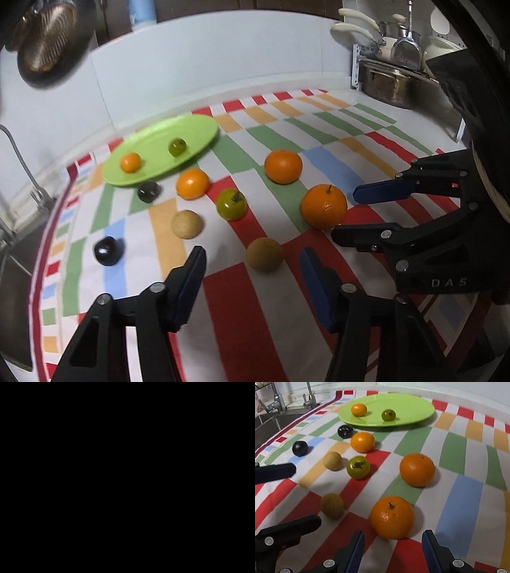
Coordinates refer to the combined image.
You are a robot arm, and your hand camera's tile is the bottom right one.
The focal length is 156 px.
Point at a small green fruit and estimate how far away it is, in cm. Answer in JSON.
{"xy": [388, 415], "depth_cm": 26.7}
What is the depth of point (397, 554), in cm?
13.4
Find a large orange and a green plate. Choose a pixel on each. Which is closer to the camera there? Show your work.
Large orange: at (392, 517), depth ~ 12.5 cm
Green plate: at (411, 406), depth ~ 33.6 cm
Depths: 12.5 < 33.6
Closer to the camera: large orange
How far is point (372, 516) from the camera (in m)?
0.14
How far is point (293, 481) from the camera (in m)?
0.20
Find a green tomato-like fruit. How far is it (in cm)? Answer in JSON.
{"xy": [357, 467], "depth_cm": 17.8}
